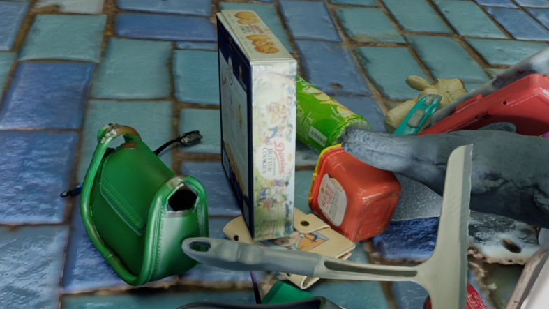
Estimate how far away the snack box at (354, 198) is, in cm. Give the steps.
Edges: (313, 175), (391, 217)
Actual span ≈ 9.5 cm
Span in pixels = sqrt((391 - 313)^2 + (217 - 175)^2) = 89 px
Focal length ≈ 640 px
Depth = focal length * actual span / span in pixels = 640 * 9.5 / 89 = 68.3 cm
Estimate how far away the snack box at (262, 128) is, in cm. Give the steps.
Edges: (252, 10), (260, 240)
Actual span ≈ 23.4 cm
Span in pixels = sqrt((260 - 252)^2 + (240 - 10)^2) = 230 px
Depth = focal length * actual span / span in pixels = 640 * 23.4 / 230 = 65.1 cm
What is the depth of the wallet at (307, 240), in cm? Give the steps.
Edges: (231, 219), (318, 280)
Actual span ≈ 10.7 cm
Span in pixels = sqrt((318 - 231)^2 + (280 - 219)^2) = 106 px
Depth = focal length * actual span / span in pixels = 640 * 10.7 / 106 = 64.6 cm
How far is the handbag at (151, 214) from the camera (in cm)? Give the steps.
Edges: (132, 127), (132, 285)
Actual span ≈ 14.5 cm
Span in pixels = 285 - 127 = 158 px
Depth = focal length * actual span / span in pixels = 640 * 14.5 / 158 = 58.7 cm
